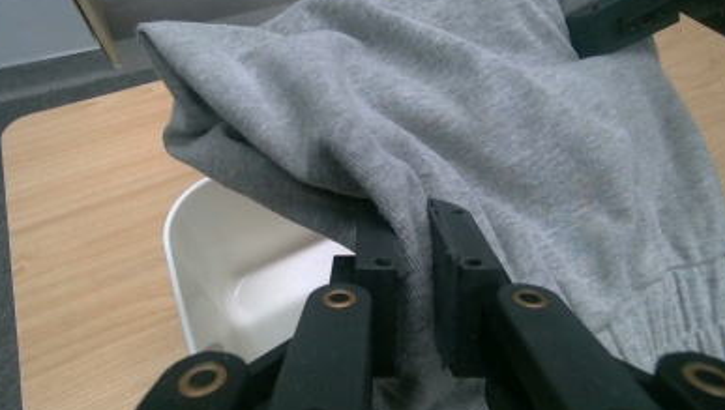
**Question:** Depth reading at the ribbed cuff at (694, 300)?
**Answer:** ~6.6 inches

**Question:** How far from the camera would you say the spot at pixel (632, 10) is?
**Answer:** ~6.5 inches

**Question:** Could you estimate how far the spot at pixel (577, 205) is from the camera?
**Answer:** ~6.3 inches

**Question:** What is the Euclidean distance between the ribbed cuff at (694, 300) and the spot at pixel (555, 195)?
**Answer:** ~3.1 inches

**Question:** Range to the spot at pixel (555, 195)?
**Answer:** ~6.1 inches

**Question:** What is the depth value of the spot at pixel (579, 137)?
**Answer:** ~6.3 inches

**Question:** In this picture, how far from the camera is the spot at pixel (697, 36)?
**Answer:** ~20.3 inches

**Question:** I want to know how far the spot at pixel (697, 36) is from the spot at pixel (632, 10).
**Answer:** ~19.5 inches

